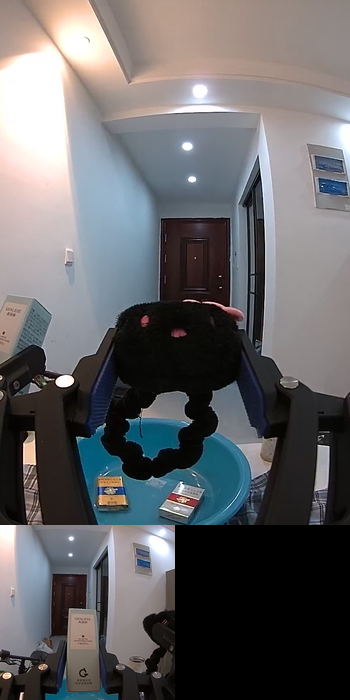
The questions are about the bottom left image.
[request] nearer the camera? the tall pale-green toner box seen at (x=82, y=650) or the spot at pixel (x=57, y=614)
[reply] tall pale-green toner box seen at (x=82, y=650)
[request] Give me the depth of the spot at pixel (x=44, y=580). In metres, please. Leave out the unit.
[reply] 2.761
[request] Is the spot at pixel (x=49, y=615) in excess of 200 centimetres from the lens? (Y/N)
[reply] Y.
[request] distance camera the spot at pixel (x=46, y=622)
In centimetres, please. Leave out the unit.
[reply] 319.2
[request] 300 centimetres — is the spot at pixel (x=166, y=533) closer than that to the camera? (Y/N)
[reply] Y.
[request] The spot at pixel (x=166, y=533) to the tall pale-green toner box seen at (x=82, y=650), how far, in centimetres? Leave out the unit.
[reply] 242.6
